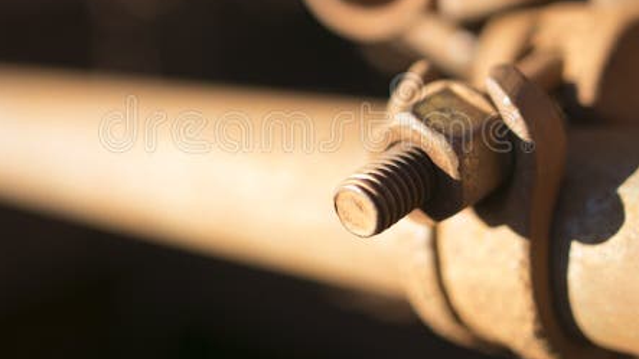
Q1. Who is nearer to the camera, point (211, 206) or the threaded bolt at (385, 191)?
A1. threaded bolt at (385, 191)

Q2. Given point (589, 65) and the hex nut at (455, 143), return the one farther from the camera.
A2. point (589, 65)

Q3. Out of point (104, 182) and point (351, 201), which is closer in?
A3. point (351, 201)

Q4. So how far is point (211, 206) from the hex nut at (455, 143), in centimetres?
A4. 9.0

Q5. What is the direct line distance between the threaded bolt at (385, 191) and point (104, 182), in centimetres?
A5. 13.2

